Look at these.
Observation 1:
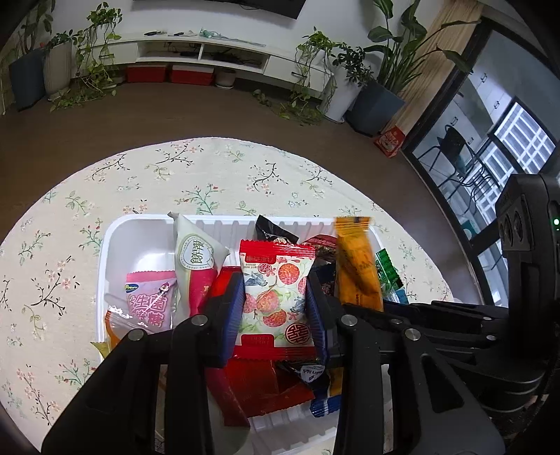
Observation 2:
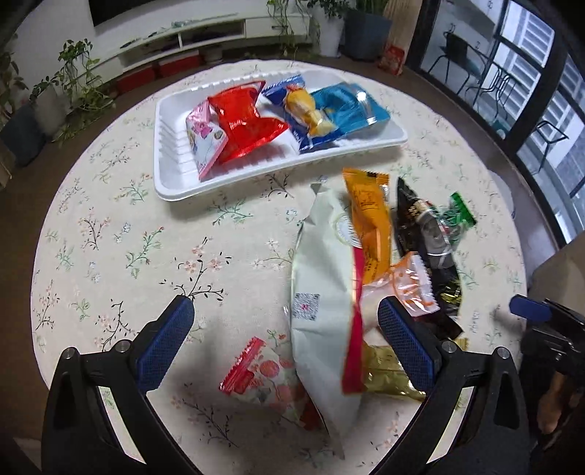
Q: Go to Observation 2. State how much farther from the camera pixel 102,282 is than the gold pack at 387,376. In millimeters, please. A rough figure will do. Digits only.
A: 55
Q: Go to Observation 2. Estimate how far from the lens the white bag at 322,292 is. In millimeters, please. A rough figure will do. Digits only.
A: 139
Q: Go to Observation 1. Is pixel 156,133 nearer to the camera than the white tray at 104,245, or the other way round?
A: white tray at 104,245
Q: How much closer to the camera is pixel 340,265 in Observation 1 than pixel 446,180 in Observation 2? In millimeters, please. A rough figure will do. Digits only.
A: 112
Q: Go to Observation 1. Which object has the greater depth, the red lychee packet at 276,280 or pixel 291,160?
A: pixel 291,160
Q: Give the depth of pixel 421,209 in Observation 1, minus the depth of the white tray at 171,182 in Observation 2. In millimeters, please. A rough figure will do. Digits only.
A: 1408
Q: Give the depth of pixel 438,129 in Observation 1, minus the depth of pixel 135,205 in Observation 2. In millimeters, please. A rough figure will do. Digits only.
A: 1669
